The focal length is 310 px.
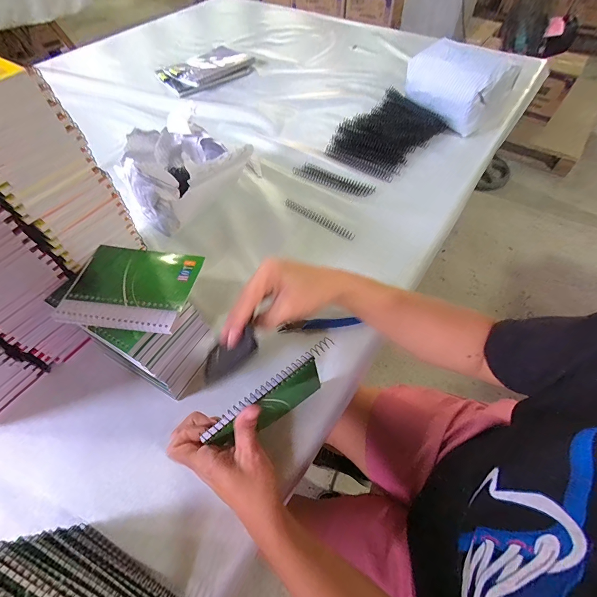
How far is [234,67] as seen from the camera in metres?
0.824

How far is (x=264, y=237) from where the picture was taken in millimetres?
539

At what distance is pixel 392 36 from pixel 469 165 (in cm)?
56.3

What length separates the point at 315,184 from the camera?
600mm

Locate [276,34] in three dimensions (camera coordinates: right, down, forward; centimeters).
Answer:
(-7.5, -90.5, 106.6)

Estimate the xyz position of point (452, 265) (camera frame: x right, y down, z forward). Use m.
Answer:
(0.715, -0.151, 1.441)

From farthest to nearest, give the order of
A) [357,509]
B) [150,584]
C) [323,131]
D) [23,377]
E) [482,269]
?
[482,269], [323,131], [357,509], [23,377], [150,584]

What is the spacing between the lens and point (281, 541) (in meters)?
0.275

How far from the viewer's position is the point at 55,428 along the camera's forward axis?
36.8cm

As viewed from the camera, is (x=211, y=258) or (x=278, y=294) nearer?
(x=278, y=294)

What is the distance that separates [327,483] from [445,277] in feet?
3.253

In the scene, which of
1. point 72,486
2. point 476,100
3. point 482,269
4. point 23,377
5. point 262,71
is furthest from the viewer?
point 482,269

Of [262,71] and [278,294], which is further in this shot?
[262,71]

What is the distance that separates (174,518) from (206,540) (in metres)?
0.040

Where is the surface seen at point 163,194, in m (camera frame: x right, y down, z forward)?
(-0.201, -0.155, 0.465)

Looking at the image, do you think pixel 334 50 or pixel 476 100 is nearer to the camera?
pixel 476 100

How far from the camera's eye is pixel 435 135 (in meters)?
0.641

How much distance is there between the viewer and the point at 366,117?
68.1 centimetres

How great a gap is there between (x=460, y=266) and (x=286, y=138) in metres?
1.113

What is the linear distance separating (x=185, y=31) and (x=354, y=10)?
89.4cm

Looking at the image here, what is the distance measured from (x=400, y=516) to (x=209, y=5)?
1.695 meters

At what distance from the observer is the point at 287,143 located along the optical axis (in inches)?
26.10

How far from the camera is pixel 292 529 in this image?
11.13 inches
